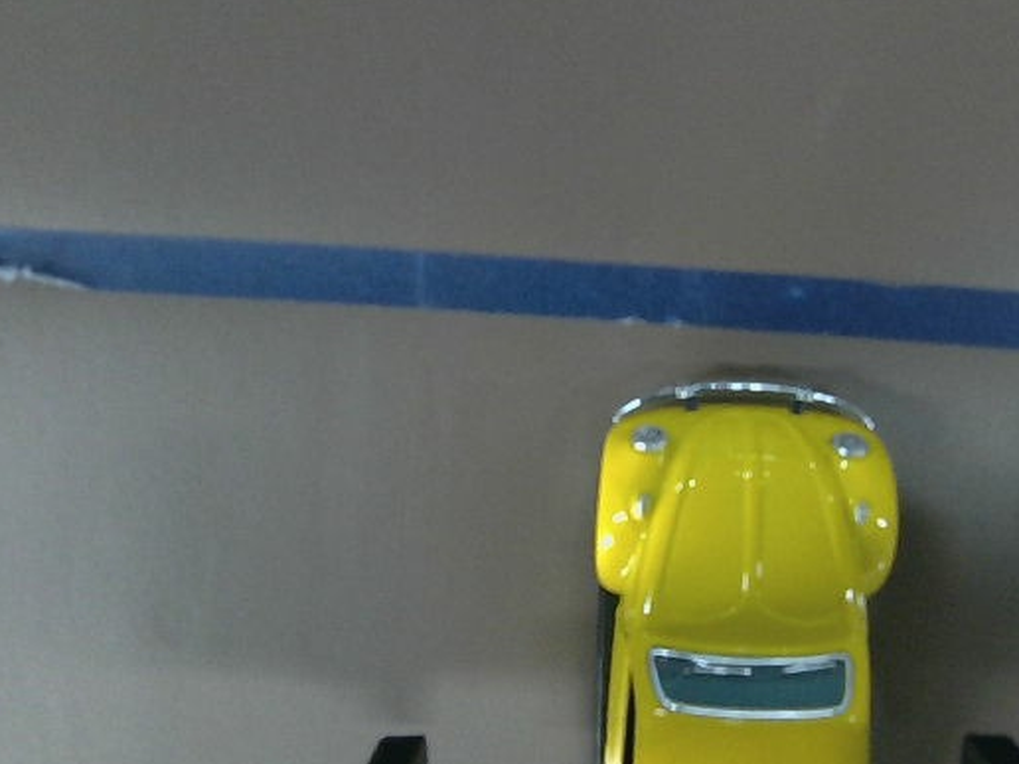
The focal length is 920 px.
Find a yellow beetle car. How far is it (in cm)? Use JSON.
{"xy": [741, 648], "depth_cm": 13.5}
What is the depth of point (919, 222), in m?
0.156
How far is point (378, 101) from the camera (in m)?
0.153
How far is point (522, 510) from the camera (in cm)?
16.4
